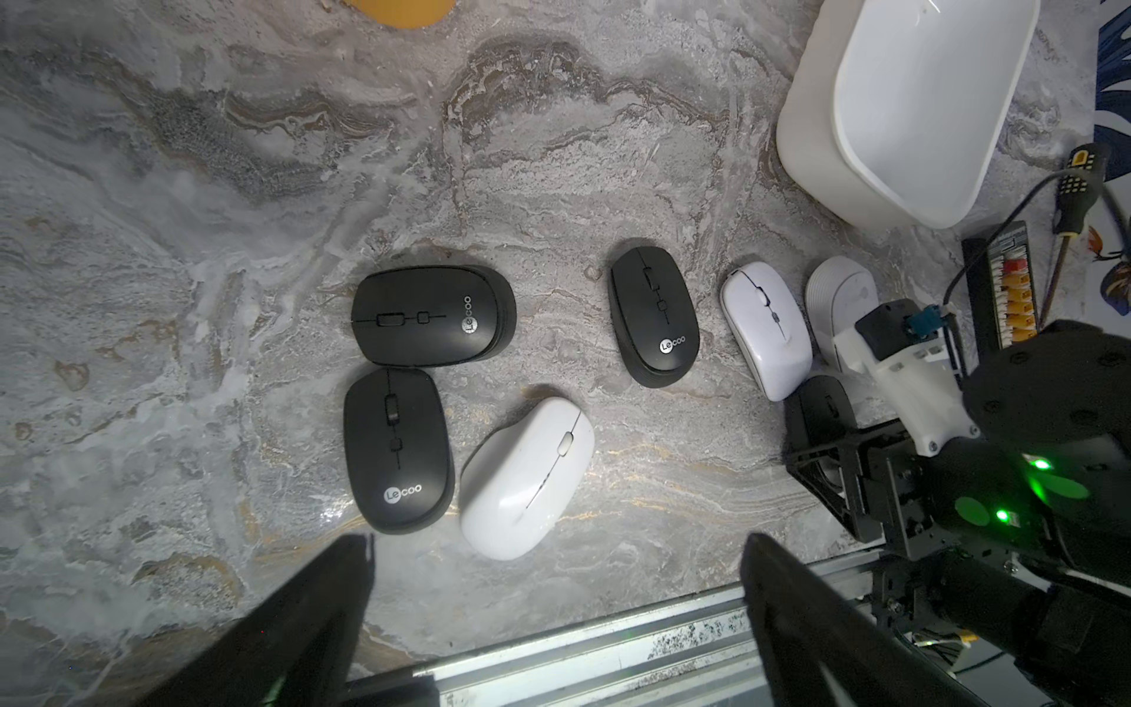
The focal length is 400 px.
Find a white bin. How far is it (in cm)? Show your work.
Position in the image: (813, 140)
Edge pixels: (800, 62), (1000, 131)
Apparent size = √((1000 - 800)² + (131 - 62)²) = 212 px
True size ≈ 16.0 cm
Depth = focal length × true size / apparent size = 400 × 16.0 / 212 = 30.2 cm
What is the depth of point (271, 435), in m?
0.237
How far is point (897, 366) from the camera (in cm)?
27.5
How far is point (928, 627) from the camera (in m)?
0.395
